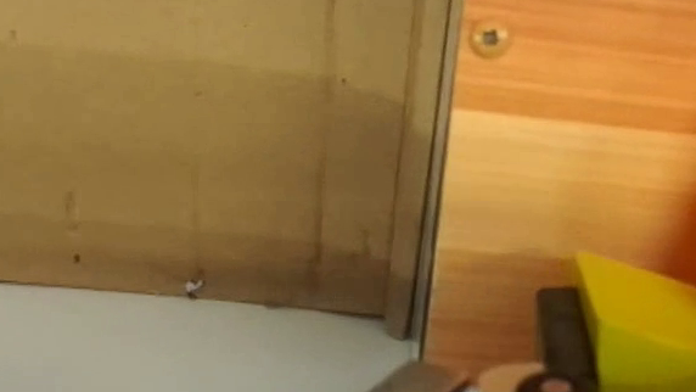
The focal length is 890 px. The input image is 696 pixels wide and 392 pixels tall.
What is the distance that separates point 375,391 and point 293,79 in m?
0.17

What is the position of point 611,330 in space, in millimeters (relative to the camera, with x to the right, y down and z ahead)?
(43, 22, 141)

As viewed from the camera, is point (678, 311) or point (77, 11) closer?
point (678, 311)

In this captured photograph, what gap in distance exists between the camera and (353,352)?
268mm

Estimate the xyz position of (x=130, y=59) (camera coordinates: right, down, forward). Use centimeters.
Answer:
(-6.2, -4.0, 28.1)

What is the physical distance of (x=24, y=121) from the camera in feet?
0.95

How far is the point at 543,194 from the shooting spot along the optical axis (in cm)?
18.1

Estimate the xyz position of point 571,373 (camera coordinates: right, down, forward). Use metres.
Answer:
(0.033, 0.026, 0.127)

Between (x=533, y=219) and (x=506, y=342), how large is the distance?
2.8cm

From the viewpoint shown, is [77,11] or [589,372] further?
[77,11]

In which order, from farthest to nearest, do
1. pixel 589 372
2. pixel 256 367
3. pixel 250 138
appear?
pixel 250 138, pixel 256 367, pixel 589 372

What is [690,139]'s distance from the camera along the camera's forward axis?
17.5 cm

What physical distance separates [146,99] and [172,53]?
17 millimetres

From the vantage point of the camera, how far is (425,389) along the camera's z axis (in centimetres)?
12.2

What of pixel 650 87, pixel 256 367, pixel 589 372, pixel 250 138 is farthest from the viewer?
pixel 250 138

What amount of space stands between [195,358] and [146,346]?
0.65 inches

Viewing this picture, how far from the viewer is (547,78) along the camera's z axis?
176 millimetres

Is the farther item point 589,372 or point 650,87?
point 650,87

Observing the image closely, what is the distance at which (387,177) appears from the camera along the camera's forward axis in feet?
0.92

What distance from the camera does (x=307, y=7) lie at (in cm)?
26.9

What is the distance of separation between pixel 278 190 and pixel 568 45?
13.4cm

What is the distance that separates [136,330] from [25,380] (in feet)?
0.14

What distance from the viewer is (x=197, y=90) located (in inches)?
11.08
